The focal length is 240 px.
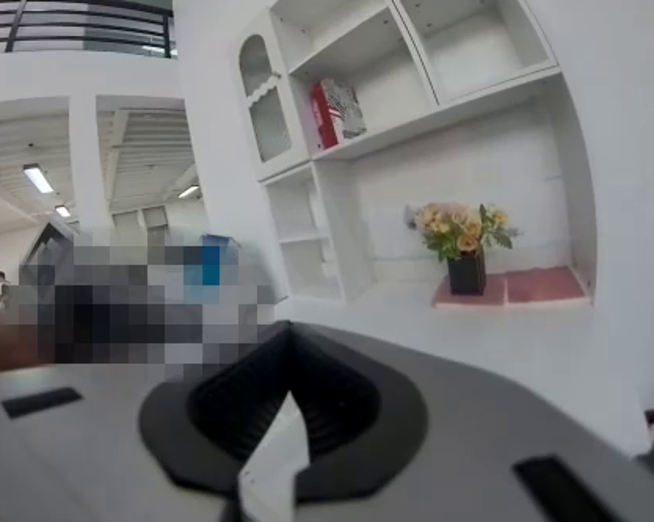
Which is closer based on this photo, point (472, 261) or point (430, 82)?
point (430, 82)

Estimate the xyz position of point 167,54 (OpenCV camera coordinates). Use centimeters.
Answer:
(-154.7, -195.9, 143.2)

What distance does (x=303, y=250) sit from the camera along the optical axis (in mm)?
1047

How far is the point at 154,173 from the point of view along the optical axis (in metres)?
3.475

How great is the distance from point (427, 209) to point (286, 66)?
654 mm

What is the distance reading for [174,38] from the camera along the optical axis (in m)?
1.428

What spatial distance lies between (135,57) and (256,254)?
198.2cm

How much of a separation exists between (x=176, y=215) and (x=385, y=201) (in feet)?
22.490

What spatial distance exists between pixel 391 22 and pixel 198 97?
5.276ft

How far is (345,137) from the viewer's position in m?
0.694

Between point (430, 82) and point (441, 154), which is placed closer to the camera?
point (430, 82)

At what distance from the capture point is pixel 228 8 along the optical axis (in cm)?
89.4

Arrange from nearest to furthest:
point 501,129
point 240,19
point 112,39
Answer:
point 501,129
point 240,19
point 112,39

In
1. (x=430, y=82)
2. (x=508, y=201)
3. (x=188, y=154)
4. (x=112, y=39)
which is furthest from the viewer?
(x=188, y=154)

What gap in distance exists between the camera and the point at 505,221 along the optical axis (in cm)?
43.9

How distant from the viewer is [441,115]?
496 millimetres

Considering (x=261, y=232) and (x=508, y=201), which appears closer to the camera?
(x=508, y=201)

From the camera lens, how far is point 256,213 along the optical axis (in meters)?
1.352

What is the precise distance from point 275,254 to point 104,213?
4.056 ft

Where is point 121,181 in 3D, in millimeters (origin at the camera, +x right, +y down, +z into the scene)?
(-3753, -1308, 3234)

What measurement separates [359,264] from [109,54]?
2420 millimetres

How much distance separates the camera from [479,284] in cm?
61.0

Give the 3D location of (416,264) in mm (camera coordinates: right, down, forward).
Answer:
(329, 18, 868)
